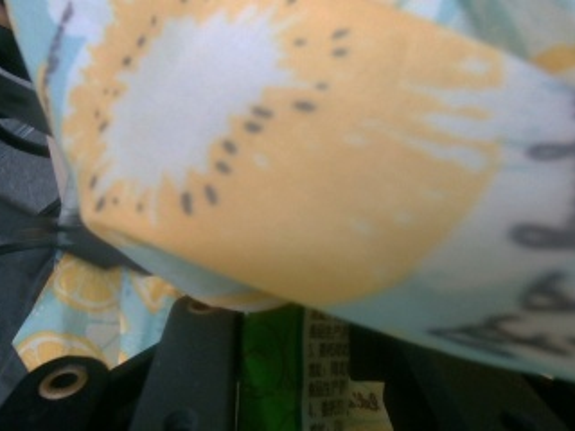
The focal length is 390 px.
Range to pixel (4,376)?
9.1 in

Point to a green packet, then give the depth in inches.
(272,381), 2.8 in

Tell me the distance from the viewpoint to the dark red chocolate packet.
dark red chocolate packet not visible

